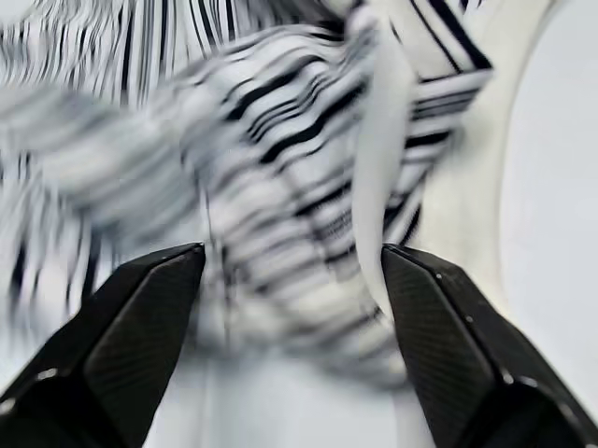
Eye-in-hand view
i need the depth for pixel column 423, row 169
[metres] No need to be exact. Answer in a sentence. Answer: The depth at pixel column 423, row 169 is 0.10 m.
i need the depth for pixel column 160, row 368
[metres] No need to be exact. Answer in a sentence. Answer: The depth at pixel column 160, row 368 is 0.07 m.
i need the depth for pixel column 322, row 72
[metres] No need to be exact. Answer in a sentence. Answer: The depth at pixel column 322, row 72 is 0.11 m.
